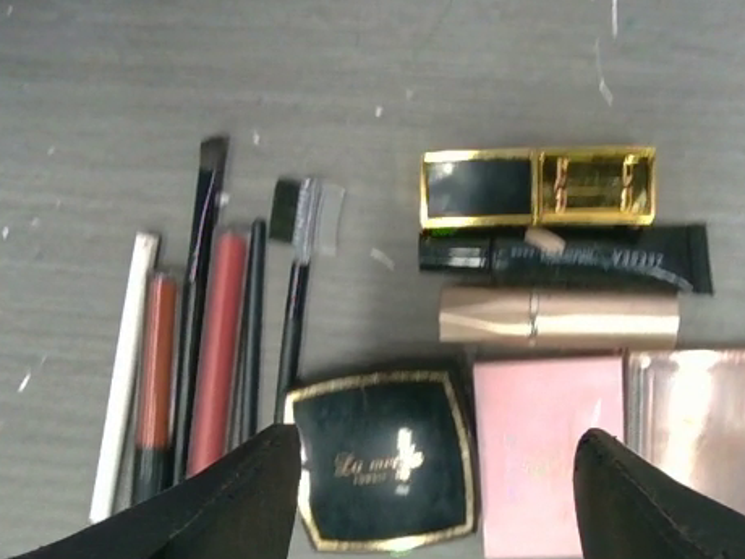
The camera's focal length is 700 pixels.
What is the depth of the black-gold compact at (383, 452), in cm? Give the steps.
True span ≈ 6.6 cm
Opposite edges: (370, 371), (400, 550)
Apparent span = sqrt((400 - 370)^2 + (550 - 371)^2) = 181 px
Depth = focal length * true span / apparent span = 700 * 6.6 / 181 = 25.5 cm
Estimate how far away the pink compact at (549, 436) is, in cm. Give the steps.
True span ≈ 7.3 cm
Opposite edges: (547, 360), (554, 558)
Apparent span = sqrt((554 - 547)^2 + (558 - 360)^2) = 198 px
Depth = focal length * true span / apparent span = 700 * 7.3 / 198 = 25.8 cm
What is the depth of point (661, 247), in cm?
23.1
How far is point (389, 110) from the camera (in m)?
0.242
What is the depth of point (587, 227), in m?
0.231
